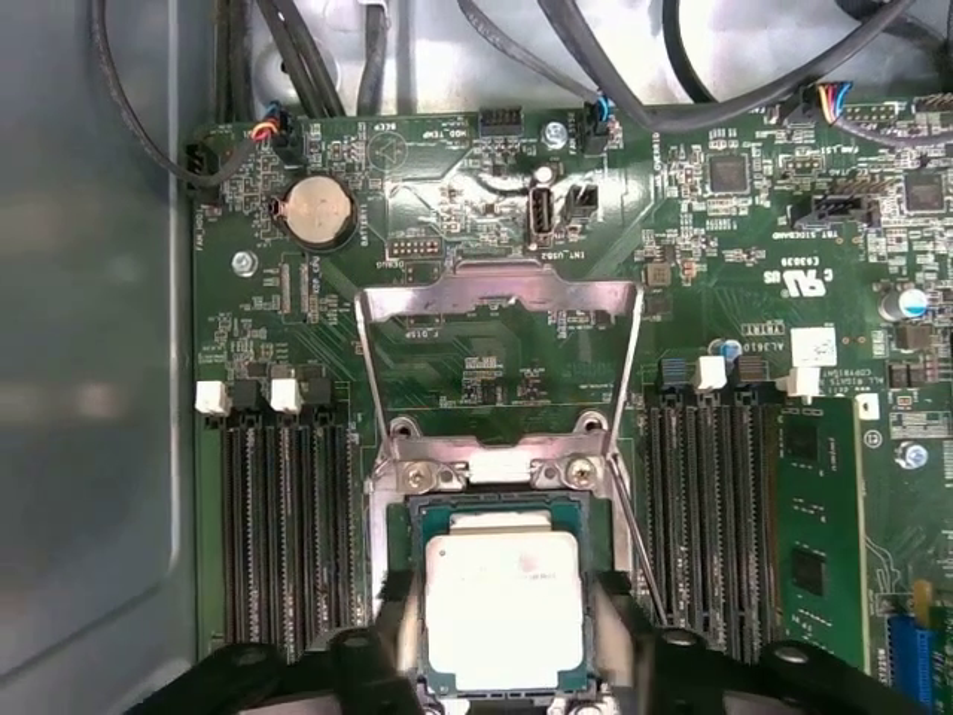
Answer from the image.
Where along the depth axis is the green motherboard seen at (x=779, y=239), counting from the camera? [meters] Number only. 0.175
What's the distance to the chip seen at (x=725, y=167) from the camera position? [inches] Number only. 6.9
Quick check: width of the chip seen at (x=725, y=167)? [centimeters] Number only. 1.2
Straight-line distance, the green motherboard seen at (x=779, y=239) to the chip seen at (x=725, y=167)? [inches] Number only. 1.0
